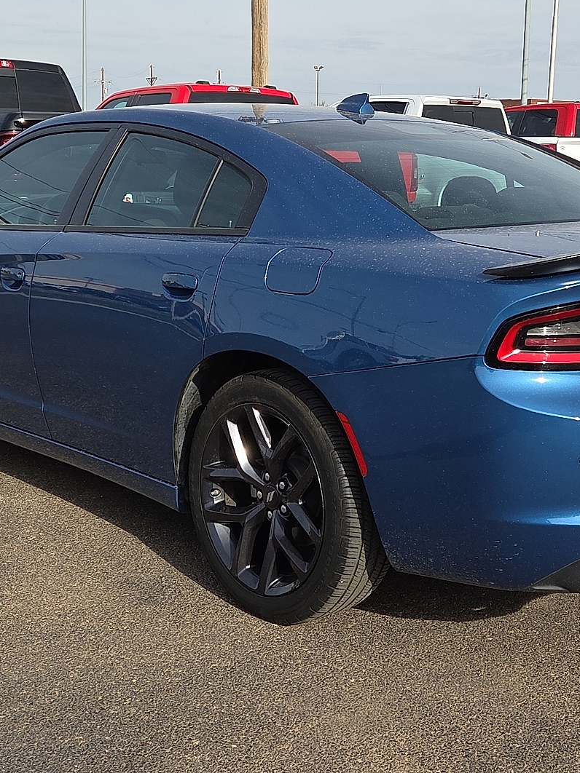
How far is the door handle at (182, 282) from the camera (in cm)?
344.8
